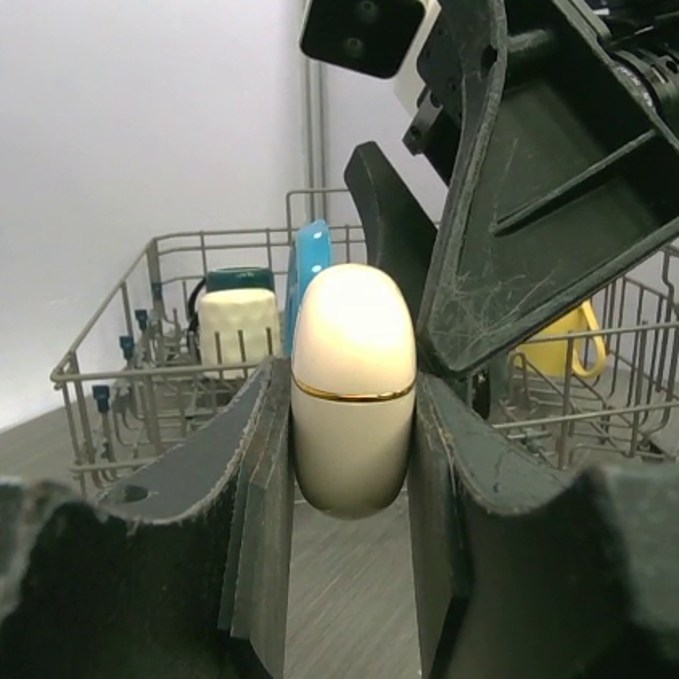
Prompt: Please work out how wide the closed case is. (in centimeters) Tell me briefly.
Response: The closed case is roughly 2.1 cm across.

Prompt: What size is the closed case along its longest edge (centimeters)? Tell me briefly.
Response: Lengthwise, the closed case comes in at around 4.7 cm.

